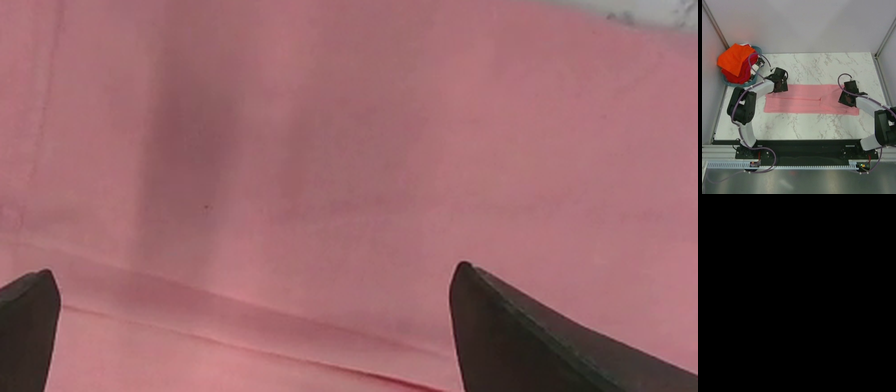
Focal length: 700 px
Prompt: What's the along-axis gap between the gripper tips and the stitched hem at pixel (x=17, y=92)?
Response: Approximately 7.2 centimetres.

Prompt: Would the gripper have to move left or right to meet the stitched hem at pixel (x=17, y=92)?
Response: Left.

